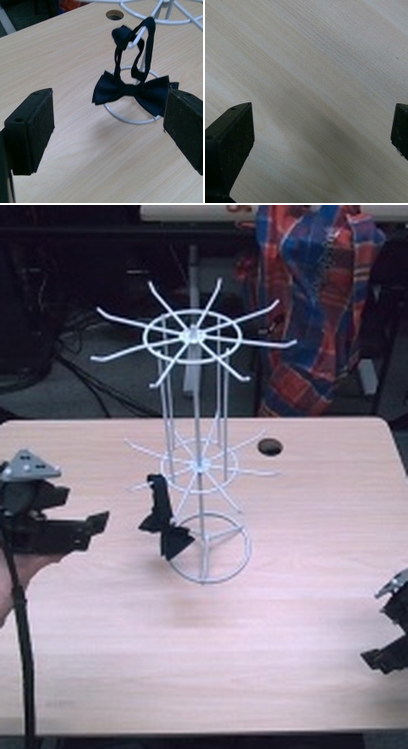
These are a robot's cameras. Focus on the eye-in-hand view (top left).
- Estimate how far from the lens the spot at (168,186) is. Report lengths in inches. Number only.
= 11.3
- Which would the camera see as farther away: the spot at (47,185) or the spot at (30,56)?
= spot at (30,56)
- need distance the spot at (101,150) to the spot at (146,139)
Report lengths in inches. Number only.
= 3.2
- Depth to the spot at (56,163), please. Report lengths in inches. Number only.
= 11.8
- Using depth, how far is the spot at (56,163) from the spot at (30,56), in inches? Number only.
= 10.1
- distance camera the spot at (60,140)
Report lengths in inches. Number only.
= 12.6
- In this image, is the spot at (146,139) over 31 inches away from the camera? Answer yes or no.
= No.
